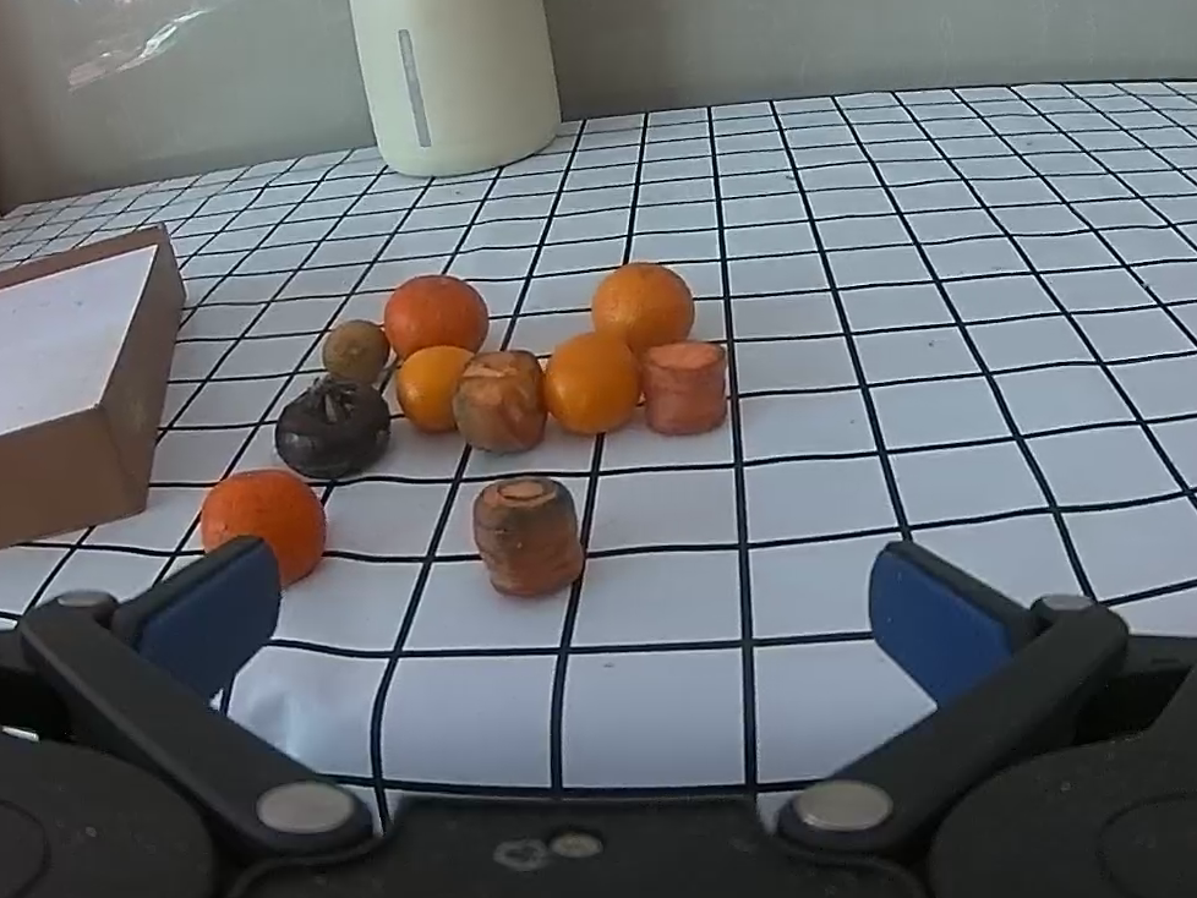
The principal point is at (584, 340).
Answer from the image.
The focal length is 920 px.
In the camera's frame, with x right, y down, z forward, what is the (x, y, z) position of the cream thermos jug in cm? (-8.4, -20.9, 55.9)
